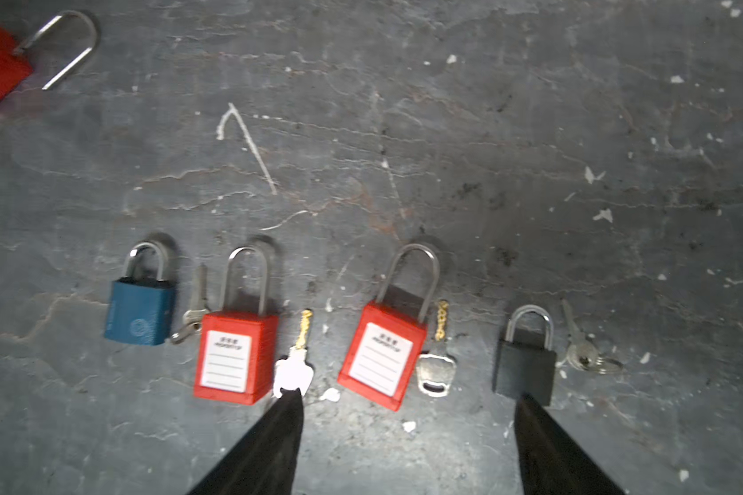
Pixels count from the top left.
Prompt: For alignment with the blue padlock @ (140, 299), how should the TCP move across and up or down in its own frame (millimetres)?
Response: Left 167 mm / down 32 mm.

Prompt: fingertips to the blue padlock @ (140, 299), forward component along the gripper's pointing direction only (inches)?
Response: ~3.7 in.

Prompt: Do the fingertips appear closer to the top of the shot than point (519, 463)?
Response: Yes.

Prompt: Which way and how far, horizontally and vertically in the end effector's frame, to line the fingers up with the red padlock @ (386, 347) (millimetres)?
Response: Left 10 mm / down 41 mm.

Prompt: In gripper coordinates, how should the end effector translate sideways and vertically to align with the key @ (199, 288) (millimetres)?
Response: Left 137 mm / down 33 mm.

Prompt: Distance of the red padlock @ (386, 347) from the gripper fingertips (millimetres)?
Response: ~75 mm.

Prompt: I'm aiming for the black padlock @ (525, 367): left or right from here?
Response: Right.

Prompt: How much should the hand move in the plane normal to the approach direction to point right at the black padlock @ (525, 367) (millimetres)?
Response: Right 68 mm / down 52 mm.

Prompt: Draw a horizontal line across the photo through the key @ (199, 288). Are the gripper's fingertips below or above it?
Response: Below.

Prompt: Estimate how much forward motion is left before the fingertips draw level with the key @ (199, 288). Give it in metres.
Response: ~0.105 m.

